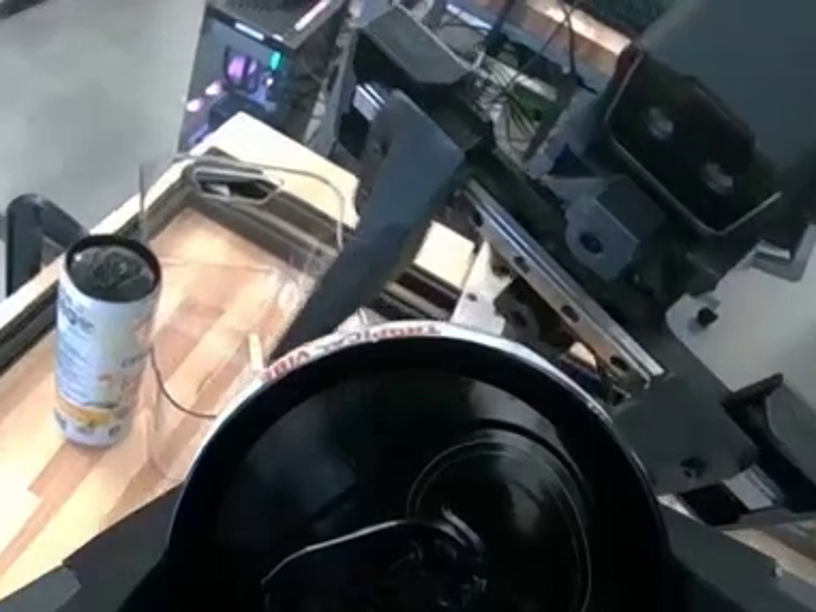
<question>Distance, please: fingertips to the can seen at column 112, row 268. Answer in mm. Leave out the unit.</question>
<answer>332</answer>
